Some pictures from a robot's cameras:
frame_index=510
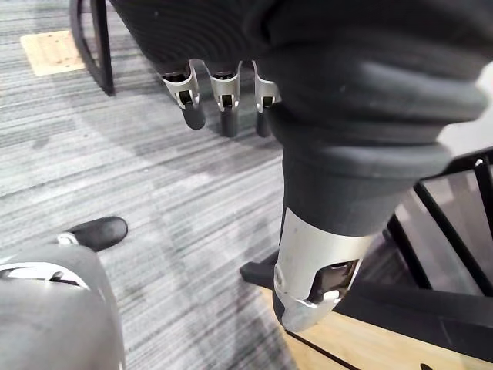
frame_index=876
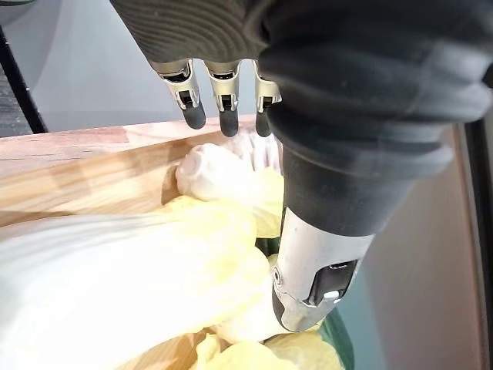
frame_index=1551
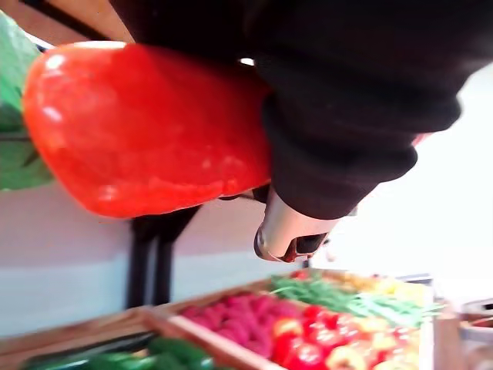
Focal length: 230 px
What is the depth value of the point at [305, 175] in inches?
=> 3.0
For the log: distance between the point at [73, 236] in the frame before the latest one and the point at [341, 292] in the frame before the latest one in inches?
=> 6.2
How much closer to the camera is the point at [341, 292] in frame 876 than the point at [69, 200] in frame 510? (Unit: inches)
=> 17.2
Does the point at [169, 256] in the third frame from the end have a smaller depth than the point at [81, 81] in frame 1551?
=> No.
